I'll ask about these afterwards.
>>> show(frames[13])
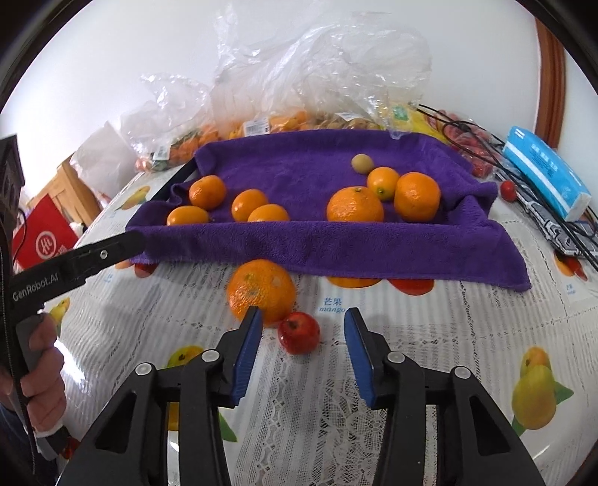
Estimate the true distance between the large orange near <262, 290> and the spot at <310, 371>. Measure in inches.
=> around 2.1 in
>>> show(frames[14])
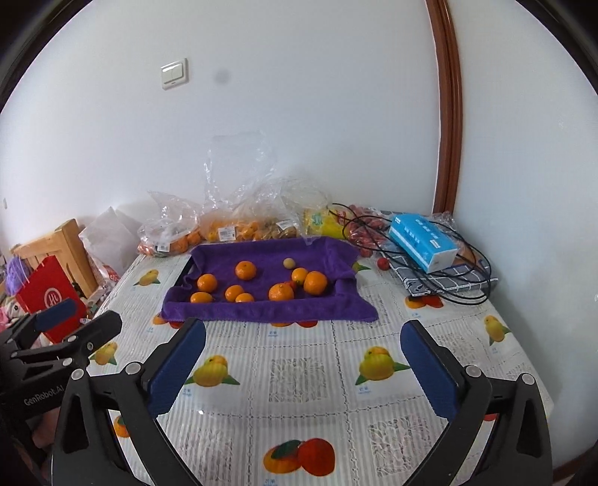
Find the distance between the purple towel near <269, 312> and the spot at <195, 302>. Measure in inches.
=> around 5.5 in
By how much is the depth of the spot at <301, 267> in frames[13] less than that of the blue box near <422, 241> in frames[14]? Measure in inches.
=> 10.4 in
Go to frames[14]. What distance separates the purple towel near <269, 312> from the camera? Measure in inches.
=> around 14.3 in
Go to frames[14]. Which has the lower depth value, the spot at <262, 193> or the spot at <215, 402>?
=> the spot at <215, 402>
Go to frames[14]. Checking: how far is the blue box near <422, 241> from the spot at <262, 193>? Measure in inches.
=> around 14.0 in
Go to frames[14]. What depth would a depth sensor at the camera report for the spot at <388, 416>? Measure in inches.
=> around 8.6 in
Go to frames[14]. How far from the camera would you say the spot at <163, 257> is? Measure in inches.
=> around 21.9 in
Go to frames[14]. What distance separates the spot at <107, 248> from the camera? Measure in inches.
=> around 21.3 in
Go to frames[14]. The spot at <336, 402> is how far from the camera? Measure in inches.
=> around 9.7 in
